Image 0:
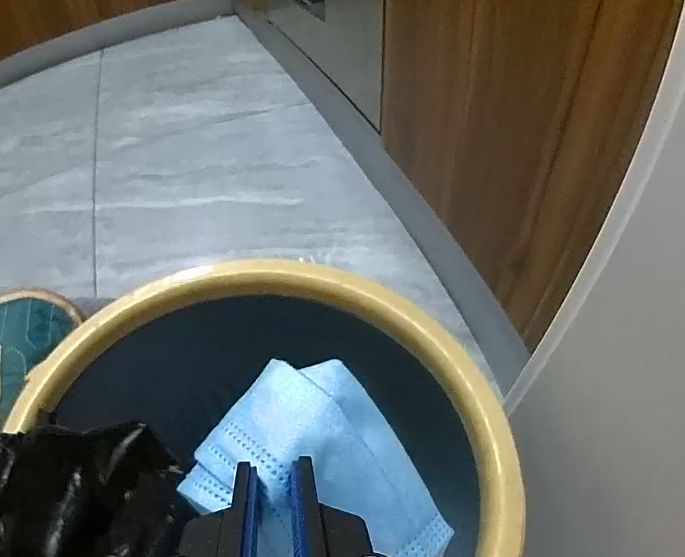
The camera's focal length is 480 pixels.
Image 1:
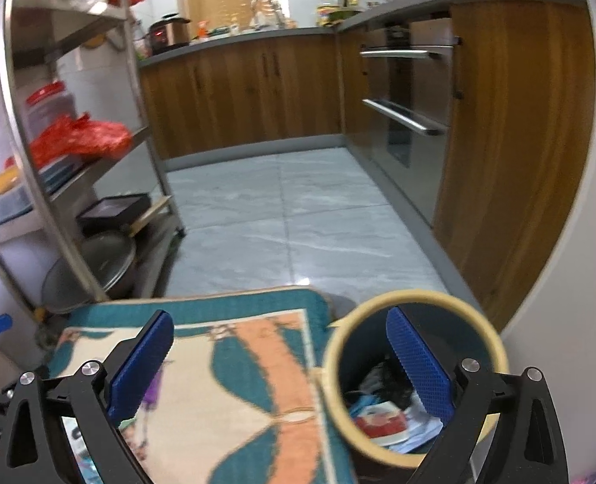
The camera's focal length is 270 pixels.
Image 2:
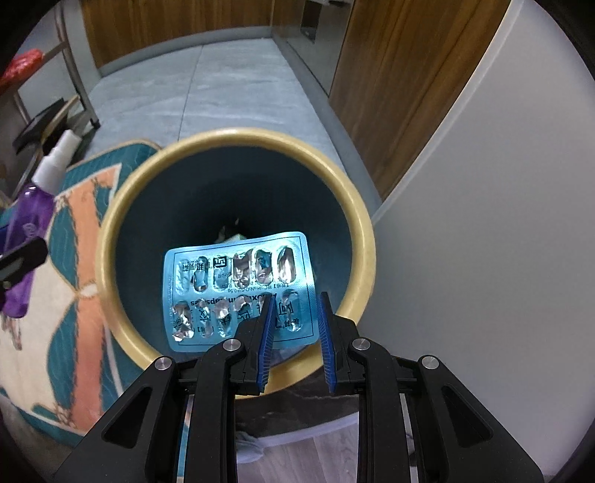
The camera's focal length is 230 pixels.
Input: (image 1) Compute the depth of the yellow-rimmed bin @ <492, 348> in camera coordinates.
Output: The yellow-rimmed bin @ <492, 348> lies at roughly 0.276 m from the camera.
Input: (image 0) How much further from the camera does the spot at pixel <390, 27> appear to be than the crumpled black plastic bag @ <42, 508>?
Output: The additional distance from the camera to the spot at pixel <390, 27>, beyond the crumpled black plastic bag @ <42, 508>, is 0.399 m.
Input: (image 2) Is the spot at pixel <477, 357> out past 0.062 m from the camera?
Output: yes
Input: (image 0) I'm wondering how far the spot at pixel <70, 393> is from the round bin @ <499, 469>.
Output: The actual distance between the round bin @ <499, 469> and the spot at pixel <70, 393> is close to 0.225 m.
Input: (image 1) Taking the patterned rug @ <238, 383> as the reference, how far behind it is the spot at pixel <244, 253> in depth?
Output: From the camera, the spot at pixel <244, 253> is more distant than the patterned rug @ <238, 383> by 0.576 m.
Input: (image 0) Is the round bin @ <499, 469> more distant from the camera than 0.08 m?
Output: yes
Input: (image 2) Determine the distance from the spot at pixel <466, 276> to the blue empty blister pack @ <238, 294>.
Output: Straight-line distance, the spot at pixel <466, 276> to the blue empty blister pack @ <238, 294>: 0.161 m.
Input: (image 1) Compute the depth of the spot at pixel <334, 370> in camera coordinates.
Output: The image puts the spot at pixel <334, 370> at a depth of 0.289 m.
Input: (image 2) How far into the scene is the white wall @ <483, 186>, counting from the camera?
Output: From where the picture was taken, the white wall @ <483, 186> is about 0.109 m away.
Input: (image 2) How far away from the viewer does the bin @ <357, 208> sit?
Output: The distance between the lens and the bin @ <357, 208> is 0.200 m.
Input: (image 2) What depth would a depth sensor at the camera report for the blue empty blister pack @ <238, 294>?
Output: The image puts the blue empty blister pack @ <238, 294> at a depth of 0.123 m.
